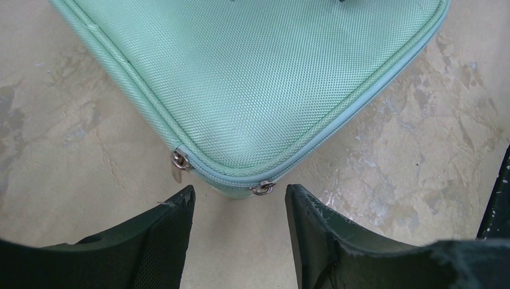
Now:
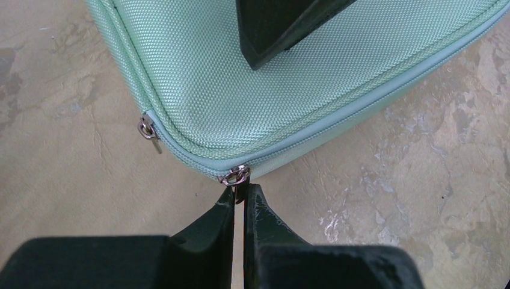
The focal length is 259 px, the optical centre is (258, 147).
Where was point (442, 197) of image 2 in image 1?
[417, 164]
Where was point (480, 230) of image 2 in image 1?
[451, 187]
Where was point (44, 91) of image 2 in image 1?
[47, 122]
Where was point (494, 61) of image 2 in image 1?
[438, 46]
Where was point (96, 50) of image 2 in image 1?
[92, 78]
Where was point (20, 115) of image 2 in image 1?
[28, 147]
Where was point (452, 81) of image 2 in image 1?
[408, 67]
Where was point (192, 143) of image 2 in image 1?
moved
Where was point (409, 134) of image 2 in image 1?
[381, 115]
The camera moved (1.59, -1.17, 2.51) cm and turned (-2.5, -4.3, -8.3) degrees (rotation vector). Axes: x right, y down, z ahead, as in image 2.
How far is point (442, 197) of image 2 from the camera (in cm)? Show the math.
In image 1: (417, 164)
Lens distortion: small
With the camera's turn undone = (417, 164) rotated by (2.5, 4.3, 8.3) degrees = (441, 179)
Parallax in y = 179 - 197 = -18 px
Pixels from centre = 179 - 147 = 32 px
Depth = (focal length × move down - pixels from centre × move ahead) / parallax = (259 × (-1.17) - 32 × 2.51) / (-18) = (-303.03 - 80.32) / (-18) = -383.35 / (-18) = 21.3 cm
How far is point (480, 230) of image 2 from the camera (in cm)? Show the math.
In image 1: (451, 187)
Lens distortion: small
With the camera's turn undone = (451, 187) rotated by (2.5, 4.3, 8.3) degrees = (474, 208)
Parallax in y = 208 - 230 = -22 px
Pixels from centre = 208 - 147 = 61 px
Depth = (focal length × move down - pixels from centre × move ahead) / parallax = (259 × (-1.17) - 61 × 2.51) / (-22) = (-303.03 - 153.11) / (-22) = -456.14 / (-22) = 20.7 cm
